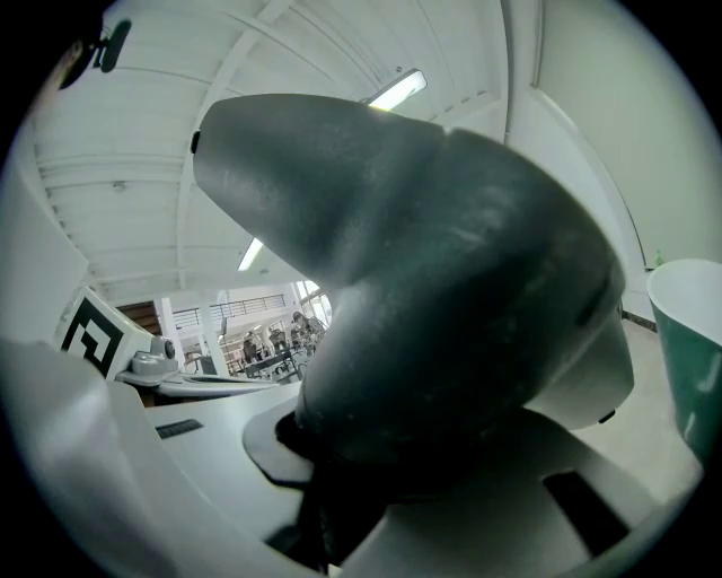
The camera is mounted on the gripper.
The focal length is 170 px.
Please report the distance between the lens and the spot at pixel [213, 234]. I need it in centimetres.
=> 196.9
